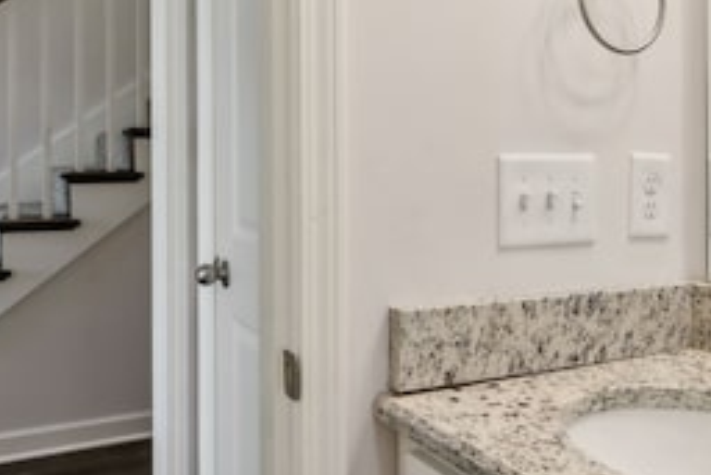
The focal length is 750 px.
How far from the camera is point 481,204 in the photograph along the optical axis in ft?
3.35

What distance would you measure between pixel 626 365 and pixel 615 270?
0.46 feet

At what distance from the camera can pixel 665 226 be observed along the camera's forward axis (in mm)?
1169

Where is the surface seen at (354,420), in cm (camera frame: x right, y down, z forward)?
(0, 23, 97)

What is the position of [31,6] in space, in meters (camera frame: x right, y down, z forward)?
(-1.44, -1.04, 3.29)

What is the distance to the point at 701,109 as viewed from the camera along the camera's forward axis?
1193 millimetres

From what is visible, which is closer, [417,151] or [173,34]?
[417,151]

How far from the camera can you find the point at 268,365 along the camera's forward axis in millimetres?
1024

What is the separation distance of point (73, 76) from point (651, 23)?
9.47ft

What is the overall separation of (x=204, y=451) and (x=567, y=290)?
115 cm

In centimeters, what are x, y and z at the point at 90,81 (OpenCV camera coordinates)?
(-125, -75, 351)

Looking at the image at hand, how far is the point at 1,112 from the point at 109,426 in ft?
5.04

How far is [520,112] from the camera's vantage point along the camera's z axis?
3.39 feet

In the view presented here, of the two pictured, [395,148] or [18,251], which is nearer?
[395,148]

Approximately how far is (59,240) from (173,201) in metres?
1.47

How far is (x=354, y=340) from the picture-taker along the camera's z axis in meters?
0.96

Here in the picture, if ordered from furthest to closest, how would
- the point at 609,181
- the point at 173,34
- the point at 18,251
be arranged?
the point at 18,251
the point at 173,34
the point at 609,181

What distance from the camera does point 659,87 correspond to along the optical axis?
3.77 ft

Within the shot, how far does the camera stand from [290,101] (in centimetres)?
93

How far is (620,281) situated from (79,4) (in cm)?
292

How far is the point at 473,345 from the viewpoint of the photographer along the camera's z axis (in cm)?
100

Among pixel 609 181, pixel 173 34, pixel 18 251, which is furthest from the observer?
pixel 18 251

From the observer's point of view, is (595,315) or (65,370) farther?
(65,370)
